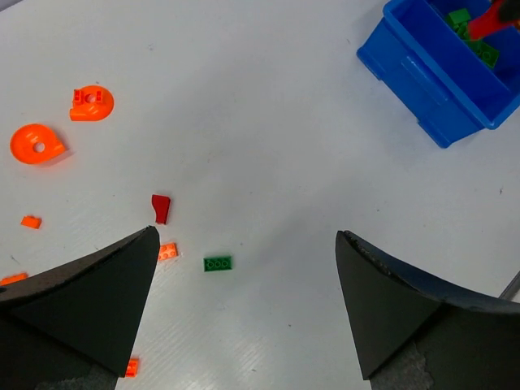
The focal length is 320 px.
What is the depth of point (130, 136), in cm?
38.7
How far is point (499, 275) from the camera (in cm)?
42.7
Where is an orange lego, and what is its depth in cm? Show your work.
Position in the image: (93, 101)
Opposite edges: (91, 85), (91, 120)
Size in the image = 120 − 85 = 35 px
True size ≈ 4.4 cm
Distance from the camera = focal length × true size / size in the image = 320 × 4.4 / 35 = 40.2 cm
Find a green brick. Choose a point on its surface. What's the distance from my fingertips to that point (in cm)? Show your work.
Where the fingertips would meet: pixel (246, 234), depth ≈ 14.9 cm
Green brick: pixel (221, 263), depth ≈ 36.6 cm
Forward = object depth − fingertip depth = 36.6 − 14.9 = 21.7 cm
Right of the fingertips ≈ -3.7 cm
Down from the fingertips ≈ 5.9 cm
Straight-line distance = √(forward² + right² + down²) = √(21.7² + (-3.7)² + 5.9²) = 22.8 cm
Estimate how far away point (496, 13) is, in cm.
23.4
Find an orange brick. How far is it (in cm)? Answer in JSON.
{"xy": [168, 249], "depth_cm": 36.3}
